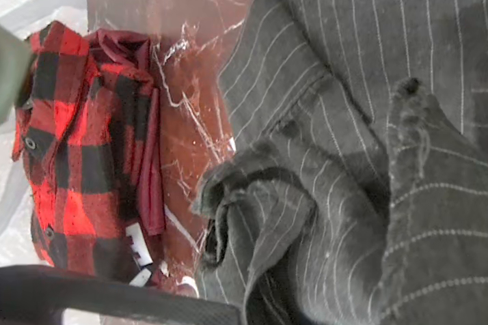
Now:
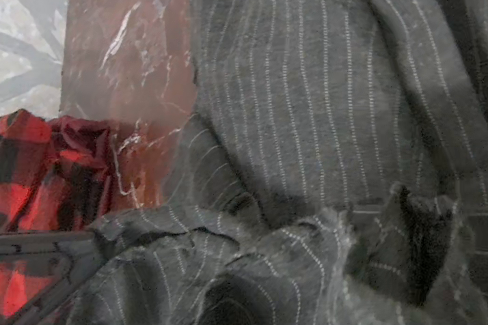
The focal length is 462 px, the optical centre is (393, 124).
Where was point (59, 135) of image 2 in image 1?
[97, 49]
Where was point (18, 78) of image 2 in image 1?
[40, 0]
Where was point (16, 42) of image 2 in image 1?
out of view
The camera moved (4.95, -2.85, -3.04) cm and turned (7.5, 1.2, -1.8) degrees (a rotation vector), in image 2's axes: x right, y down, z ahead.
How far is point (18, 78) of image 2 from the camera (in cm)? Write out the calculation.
In image 1: (40, 0)
Lens distortion: small, but non-square pixels can throw off triangulation
Depth by eye ≈ 64.9 cm
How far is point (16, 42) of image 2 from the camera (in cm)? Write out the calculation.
In image 1: out of view, so can't triangulate
Depth by eye ≈ 65.0 cm
